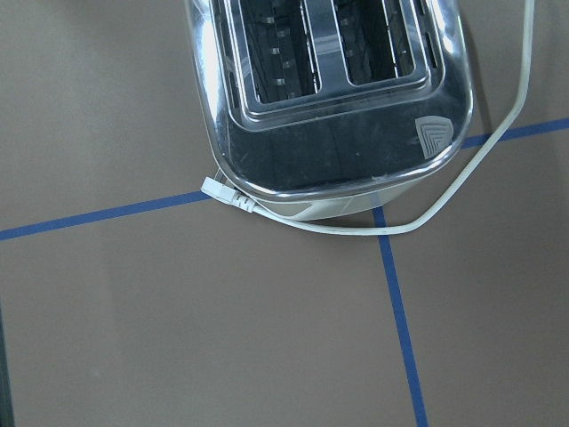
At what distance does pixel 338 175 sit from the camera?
0.222 meters

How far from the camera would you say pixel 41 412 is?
0.406m

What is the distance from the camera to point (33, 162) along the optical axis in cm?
42.9

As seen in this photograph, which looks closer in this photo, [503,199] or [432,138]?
[432,138]

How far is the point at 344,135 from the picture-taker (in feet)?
0.729

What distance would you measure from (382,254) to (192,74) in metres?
0.264

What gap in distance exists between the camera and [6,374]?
0.410 metres

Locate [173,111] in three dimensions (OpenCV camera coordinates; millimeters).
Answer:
(-113, -106, 422)

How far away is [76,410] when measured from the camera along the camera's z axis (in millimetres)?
403

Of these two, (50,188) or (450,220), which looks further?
(50,188)

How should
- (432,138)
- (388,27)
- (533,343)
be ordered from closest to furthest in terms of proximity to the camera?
(432,138)
(388,27)
(533,343)

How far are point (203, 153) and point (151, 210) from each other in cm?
7.7

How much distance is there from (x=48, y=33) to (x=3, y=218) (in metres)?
0.203

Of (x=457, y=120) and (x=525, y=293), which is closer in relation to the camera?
(x=457, y=120)

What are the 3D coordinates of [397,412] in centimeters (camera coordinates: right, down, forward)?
(10.5, 18.2, 38.1)

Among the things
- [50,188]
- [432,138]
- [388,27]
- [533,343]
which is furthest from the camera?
[50,188]

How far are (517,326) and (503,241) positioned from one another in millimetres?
78

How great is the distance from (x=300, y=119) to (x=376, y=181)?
0.053 metres

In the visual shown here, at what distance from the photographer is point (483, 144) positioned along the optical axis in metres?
0.395

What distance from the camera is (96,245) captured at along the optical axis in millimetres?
416

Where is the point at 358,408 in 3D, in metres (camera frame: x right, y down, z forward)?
(0.069, 0.180, 0.384)

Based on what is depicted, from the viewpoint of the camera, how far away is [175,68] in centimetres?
42.6

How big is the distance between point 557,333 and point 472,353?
0.080 metres
